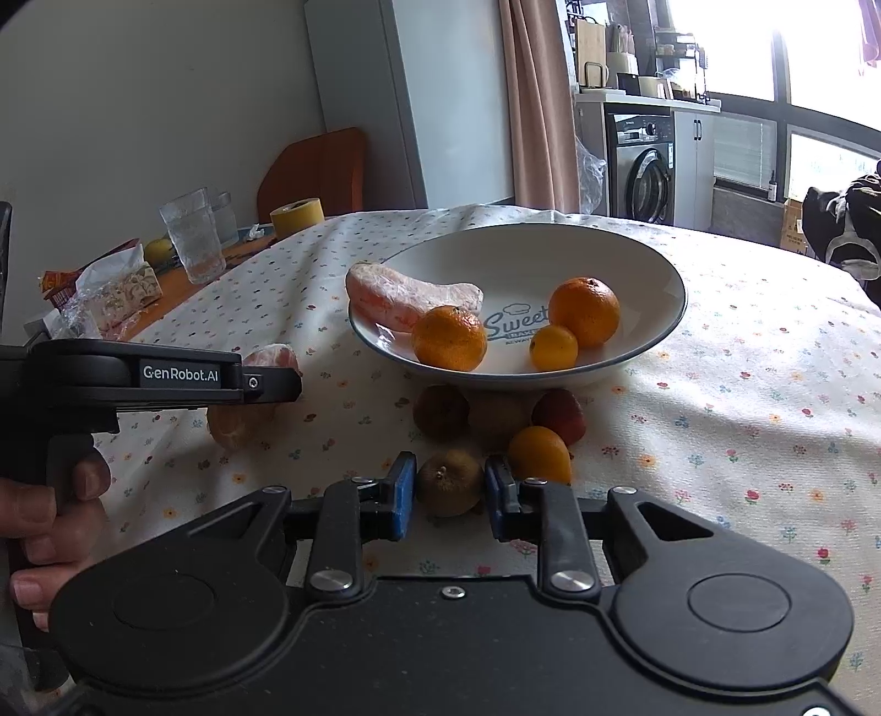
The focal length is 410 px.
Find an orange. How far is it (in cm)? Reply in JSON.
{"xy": [447, 336], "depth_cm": 20.5}
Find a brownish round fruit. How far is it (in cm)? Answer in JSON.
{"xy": [558, 411], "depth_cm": 17.2}
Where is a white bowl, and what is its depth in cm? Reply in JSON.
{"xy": [518, 264], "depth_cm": 31.4}
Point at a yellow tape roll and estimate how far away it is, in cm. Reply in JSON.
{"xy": [295, 217], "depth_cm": 54.0}
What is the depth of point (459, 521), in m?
0.16
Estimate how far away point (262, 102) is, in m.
1.06
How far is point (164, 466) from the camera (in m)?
0.20
